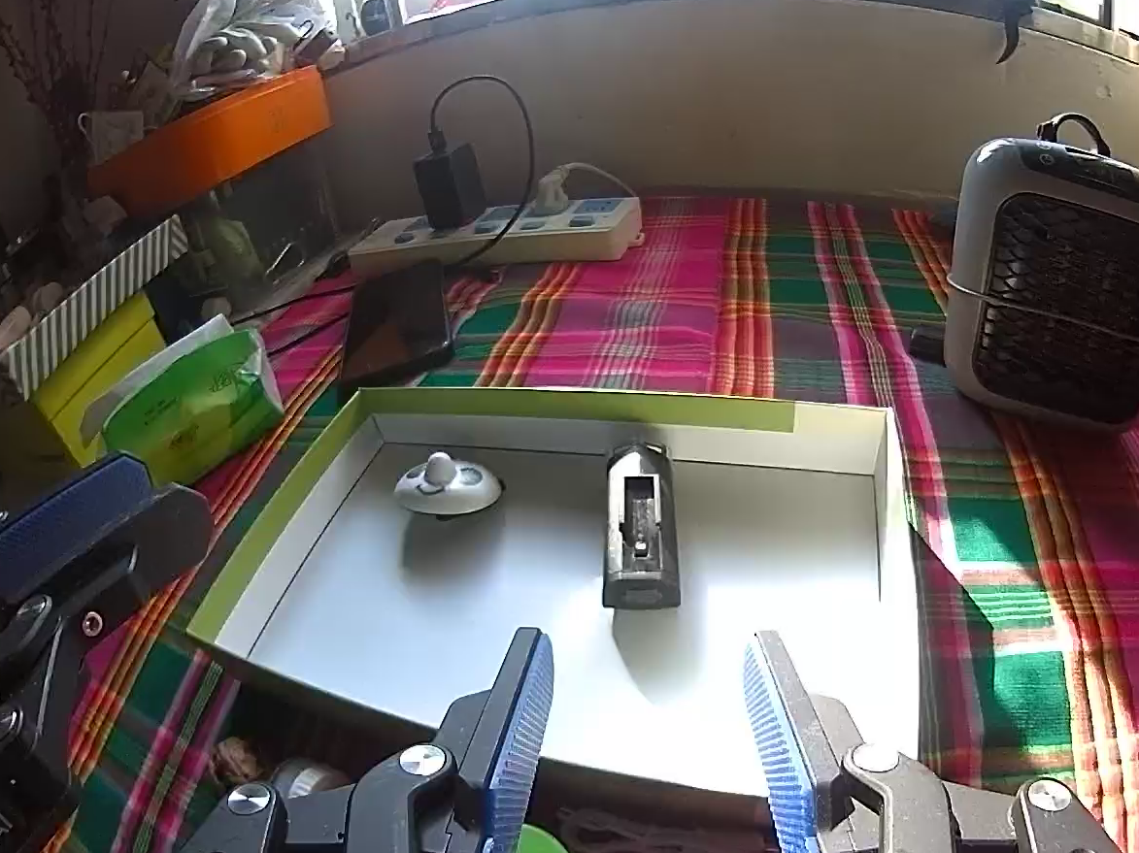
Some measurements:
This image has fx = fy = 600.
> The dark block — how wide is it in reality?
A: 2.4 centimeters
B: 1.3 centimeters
A: 2.4 centimeters
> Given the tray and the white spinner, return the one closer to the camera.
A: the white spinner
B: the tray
B: the tray
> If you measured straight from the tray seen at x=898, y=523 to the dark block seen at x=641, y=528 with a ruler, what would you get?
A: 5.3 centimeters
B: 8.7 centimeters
B: 8.7 centimeters
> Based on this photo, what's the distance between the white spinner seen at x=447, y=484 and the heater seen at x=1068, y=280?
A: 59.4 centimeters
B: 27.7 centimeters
B: 27.7 centimeters
